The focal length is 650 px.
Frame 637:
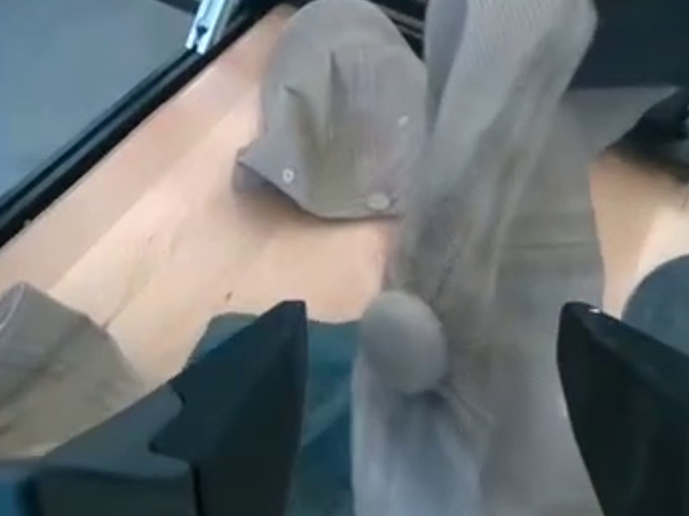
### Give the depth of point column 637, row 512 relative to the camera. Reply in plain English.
Around 3.2 inches.

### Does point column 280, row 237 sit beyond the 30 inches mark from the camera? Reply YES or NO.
NO

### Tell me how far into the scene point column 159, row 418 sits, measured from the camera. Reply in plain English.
2.7 inches.

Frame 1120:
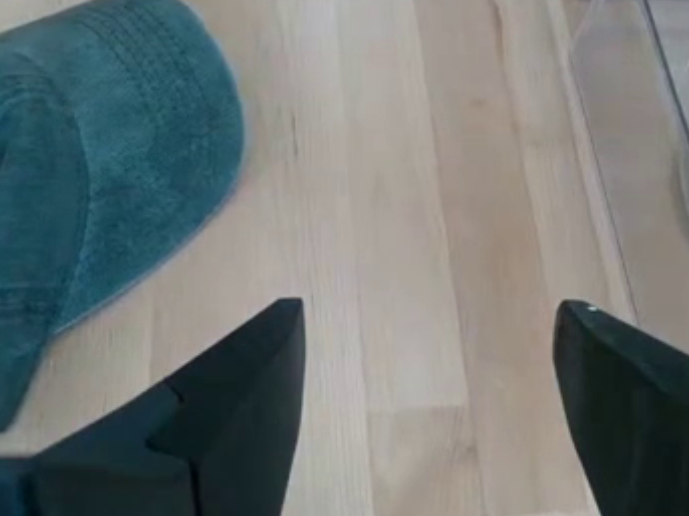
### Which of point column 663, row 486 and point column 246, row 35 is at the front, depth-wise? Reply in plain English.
Point column 663, row 486 is closest.

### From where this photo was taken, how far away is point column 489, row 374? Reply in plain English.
Around 11.9 inches.

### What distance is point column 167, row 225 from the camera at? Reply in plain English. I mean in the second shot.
I'd estimate 12.1 inches.

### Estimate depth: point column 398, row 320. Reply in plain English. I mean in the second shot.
About 12.1 inches from the camera.

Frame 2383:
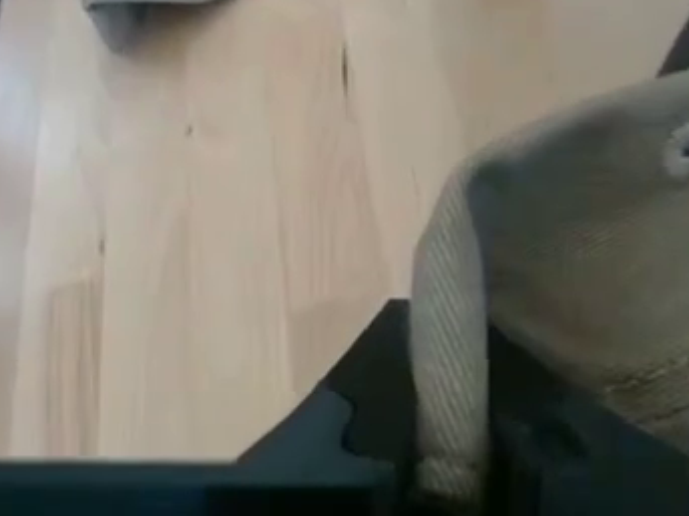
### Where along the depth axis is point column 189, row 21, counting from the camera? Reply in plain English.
15.2 inches or so.

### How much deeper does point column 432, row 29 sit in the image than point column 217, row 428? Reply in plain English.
by 2.0 inches

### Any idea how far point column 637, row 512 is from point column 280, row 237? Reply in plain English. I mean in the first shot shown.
15.0 inches or so.

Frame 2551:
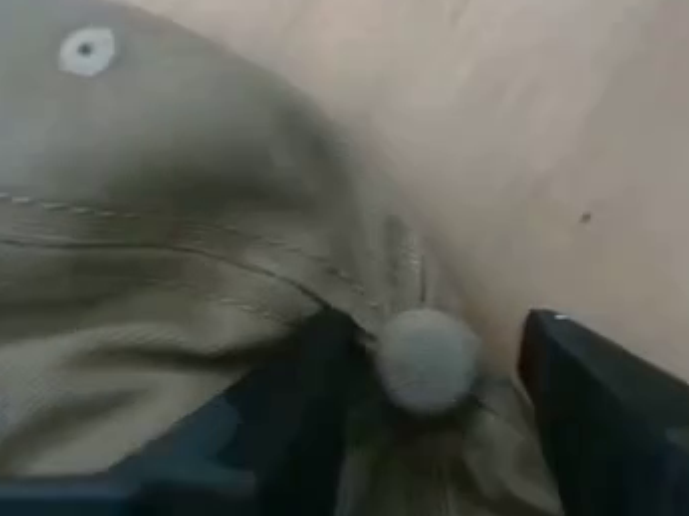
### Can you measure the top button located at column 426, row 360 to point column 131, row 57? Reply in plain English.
It comes to 2.6 inches.

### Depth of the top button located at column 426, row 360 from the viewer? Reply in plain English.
3.8 inches, roughly.

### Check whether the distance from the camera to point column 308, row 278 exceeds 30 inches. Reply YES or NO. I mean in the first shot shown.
NO

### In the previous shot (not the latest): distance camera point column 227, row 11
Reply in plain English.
It's roughly 15.0 inches from the lens.

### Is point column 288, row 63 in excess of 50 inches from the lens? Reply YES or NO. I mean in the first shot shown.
NO

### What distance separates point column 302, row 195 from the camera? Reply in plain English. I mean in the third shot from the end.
12.9 inches, roughly.

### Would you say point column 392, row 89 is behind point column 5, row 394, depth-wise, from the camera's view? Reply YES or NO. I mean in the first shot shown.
YES

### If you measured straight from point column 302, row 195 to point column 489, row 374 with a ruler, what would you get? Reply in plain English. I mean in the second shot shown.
roughly 4.9 inches

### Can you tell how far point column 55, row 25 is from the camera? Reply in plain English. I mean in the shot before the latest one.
Roughly 16.6 inches.

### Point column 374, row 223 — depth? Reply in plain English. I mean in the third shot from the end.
12.8 inches from the camera.

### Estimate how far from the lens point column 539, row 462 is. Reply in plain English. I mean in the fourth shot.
That's 3.8 inches.

